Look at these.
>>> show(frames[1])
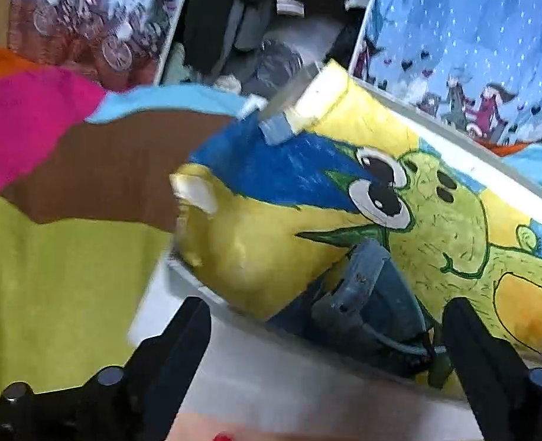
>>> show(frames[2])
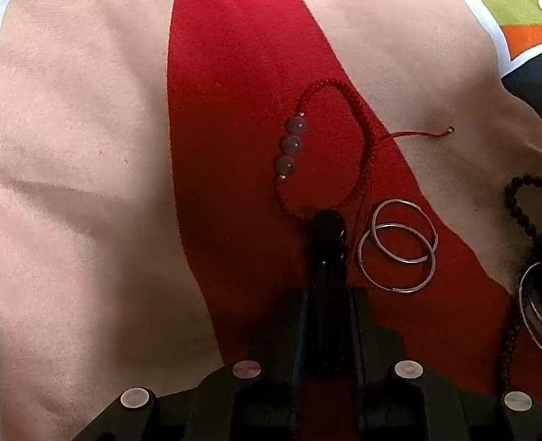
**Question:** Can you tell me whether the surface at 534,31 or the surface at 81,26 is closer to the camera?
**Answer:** surface at 81,26

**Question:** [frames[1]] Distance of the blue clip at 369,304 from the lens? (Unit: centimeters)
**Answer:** 17.6

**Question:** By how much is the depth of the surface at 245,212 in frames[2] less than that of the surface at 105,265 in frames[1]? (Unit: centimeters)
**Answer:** 7.9

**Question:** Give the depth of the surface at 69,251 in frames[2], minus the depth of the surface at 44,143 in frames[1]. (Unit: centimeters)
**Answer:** -20.4

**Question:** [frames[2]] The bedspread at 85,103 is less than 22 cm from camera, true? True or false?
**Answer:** True.

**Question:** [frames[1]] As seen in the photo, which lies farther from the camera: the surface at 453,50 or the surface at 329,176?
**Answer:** surface at 453,50

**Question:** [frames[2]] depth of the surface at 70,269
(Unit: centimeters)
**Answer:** 9.9

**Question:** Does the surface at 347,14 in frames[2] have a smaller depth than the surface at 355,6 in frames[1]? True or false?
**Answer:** True.

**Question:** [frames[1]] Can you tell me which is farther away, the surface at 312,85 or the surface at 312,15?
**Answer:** surface at 312,15

